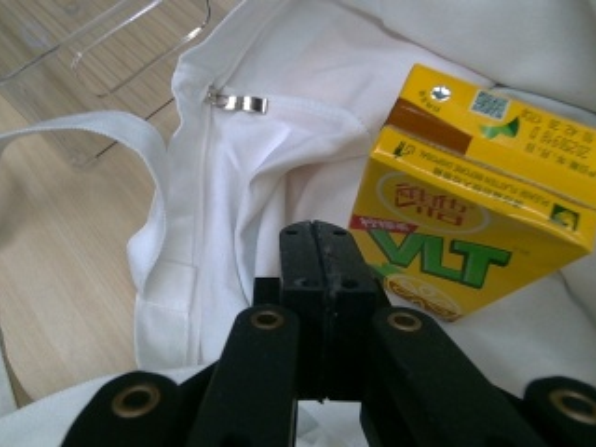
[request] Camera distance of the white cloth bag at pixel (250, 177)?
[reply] 7.4 inches
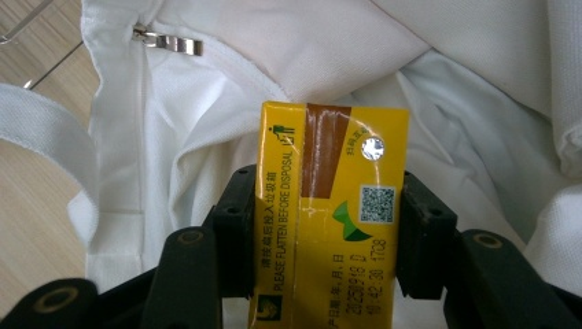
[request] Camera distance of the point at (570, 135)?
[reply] 3.9 inches
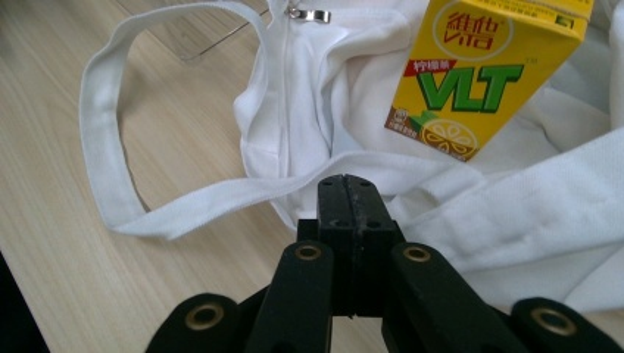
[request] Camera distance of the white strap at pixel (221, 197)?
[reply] 6.6 inches
